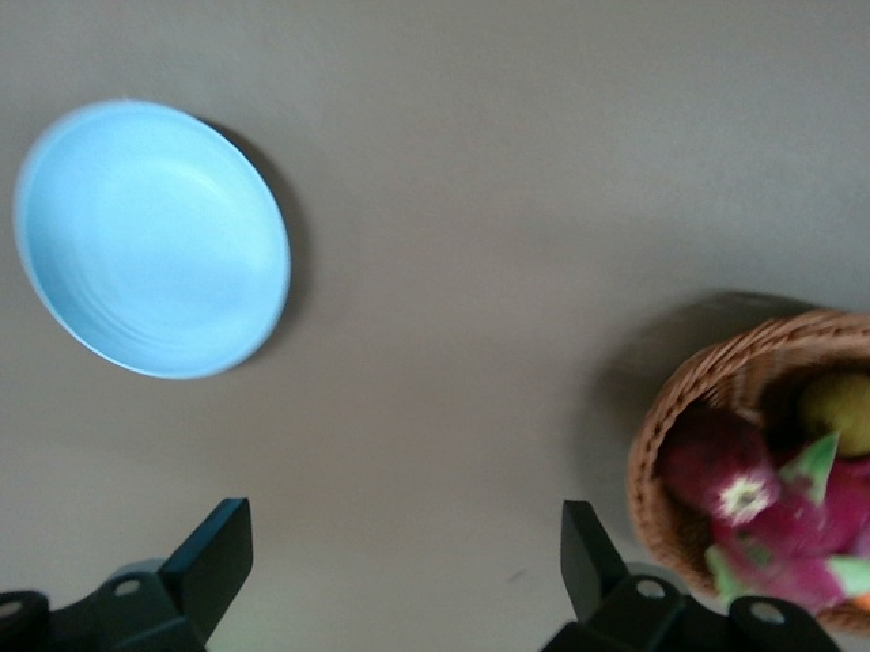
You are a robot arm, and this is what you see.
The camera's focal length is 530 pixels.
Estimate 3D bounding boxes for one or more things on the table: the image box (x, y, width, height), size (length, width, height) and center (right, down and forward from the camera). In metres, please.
- light blue plate: [15, 101, 276, 278]; [0.199, 0.190, 0.024]; [-0.206, -0.059, 0.395] m

